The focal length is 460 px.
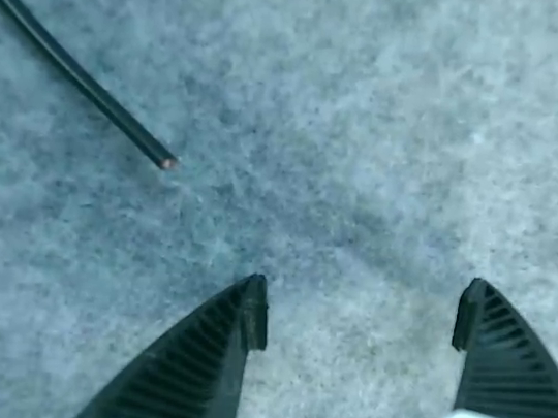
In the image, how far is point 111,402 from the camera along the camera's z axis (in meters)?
0.079

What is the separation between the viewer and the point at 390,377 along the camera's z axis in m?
0.130

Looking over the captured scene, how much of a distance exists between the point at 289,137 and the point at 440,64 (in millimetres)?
44

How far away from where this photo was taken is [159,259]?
0.122m

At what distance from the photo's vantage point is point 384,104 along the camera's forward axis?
0.395ft

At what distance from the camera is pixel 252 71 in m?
0.118

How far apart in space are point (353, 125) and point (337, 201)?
0.021 metres

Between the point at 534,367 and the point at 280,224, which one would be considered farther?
the point at 280,224

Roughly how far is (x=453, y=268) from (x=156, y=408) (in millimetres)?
85

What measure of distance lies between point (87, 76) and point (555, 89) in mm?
122

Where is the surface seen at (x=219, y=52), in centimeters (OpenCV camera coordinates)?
(-1.5, -4.0, 11.7)

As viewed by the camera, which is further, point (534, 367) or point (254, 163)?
point (254, 163)

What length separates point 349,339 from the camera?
0.128 meters

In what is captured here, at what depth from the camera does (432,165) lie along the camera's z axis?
0.123 m

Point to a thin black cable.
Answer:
(66, 64)

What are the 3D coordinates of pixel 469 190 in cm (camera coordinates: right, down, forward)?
(5.2, -0.5, 12.5)

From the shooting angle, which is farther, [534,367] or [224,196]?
[224,196]

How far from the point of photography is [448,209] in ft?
0.410
